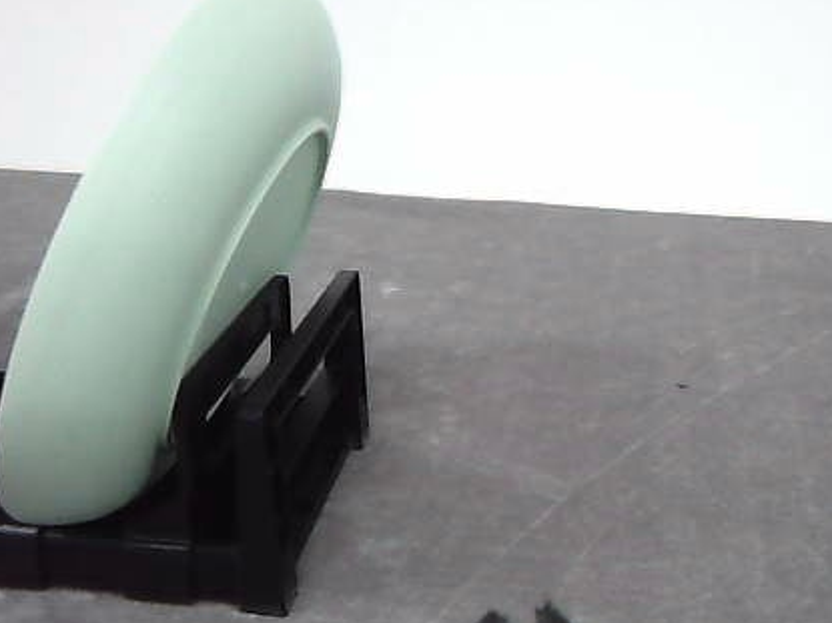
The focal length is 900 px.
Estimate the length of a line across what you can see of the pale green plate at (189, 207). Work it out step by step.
True size ≈ 17.1 cm
Edge pixels: (6, 508), (320, 6)
Size in the image = √((320 - 6)² + (508 - 6)²) = 592 px
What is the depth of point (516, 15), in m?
0.636
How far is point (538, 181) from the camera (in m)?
0.692
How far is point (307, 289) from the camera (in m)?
0.534
